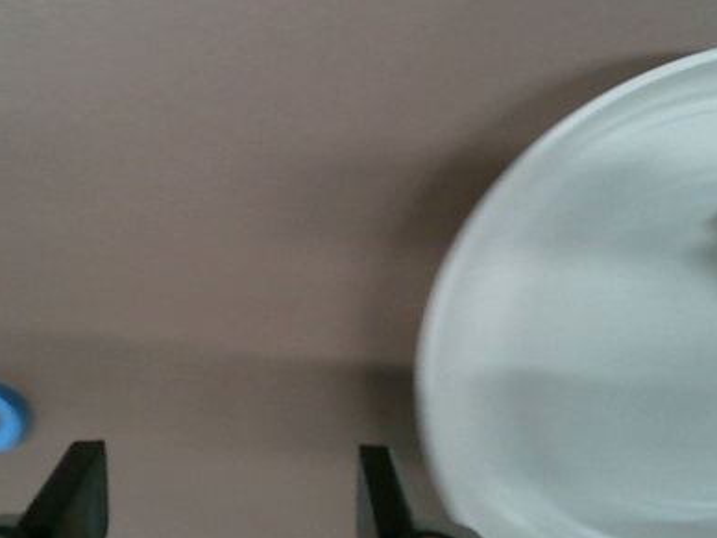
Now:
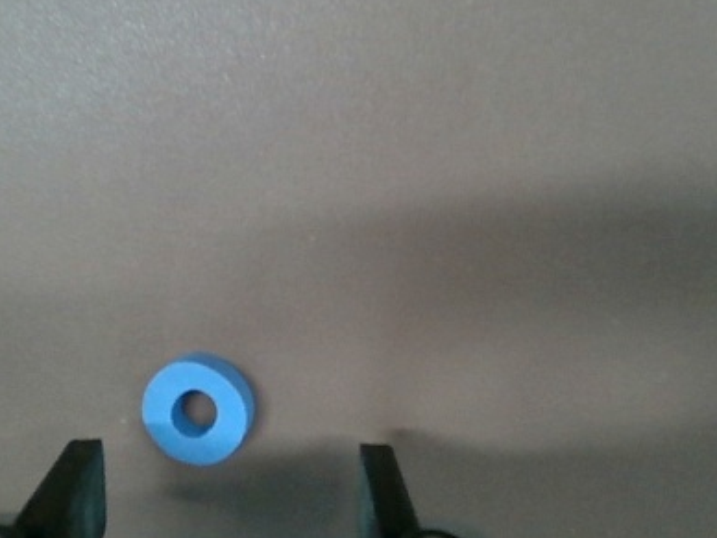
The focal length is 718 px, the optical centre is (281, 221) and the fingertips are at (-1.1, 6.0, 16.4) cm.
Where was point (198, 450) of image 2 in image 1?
out of view
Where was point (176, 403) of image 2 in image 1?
out of view
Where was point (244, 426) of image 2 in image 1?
[20, 428]
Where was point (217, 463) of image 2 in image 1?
[5, 451]
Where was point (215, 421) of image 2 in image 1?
[0, 426]
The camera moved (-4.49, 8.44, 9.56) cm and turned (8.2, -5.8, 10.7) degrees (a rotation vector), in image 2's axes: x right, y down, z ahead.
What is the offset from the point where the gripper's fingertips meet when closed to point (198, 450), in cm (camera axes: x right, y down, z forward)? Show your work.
Same point in image 1: out of view, so can't triangulate
Depth by eye ≈ 16.6 cm
Right of the camera = (x - centre x) * depth / focal length = (198 - 281) * 16.6 / 718 = -1.9 cm
Down from the camera = (y - centre y) * depth / focal length = (450 - 221) * 16.6 / 718 = 5.3 cm
From the fingertips = (right, down, depth) - fingertips = (-1.9, 5.3, 16.6) - (-1.1, 6.0, 16.4) = (-0.8, -0.7, 0.2) cm
Between the fingers? yes
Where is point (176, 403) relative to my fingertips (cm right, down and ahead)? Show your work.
Same point in image 1: out of view, so can't triangulate
Depth by eye ≈ 16.8 cm
Right of the camera = (x - centre x) * depth / focal length = (176 - 281) * 16.8 / 718 = -2.5 cm
Down from the camera = (y - centre y) * depth / focal length = (403 - 221) * 16.8 / 718 = 4.3 cm
From the fingertips = (right, down, depth) - fingertips = (-2.5, 4.3, 16.8) - (-1.1, 6.0, 16.4) = (-1.4, -1.7, 0.4) cm
Between the fingers? maybe
